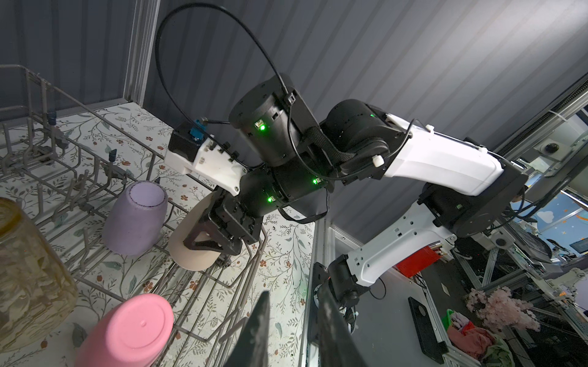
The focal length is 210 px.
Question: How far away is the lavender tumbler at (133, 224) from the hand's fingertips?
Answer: ~12.2 in.

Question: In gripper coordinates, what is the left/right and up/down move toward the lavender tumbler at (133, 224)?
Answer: 9.2 in to the left, 3.8 in down.

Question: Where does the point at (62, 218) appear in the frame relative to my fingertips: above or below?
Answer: Above.

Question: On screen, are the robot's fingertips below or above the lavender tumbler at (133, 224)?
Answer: Below.

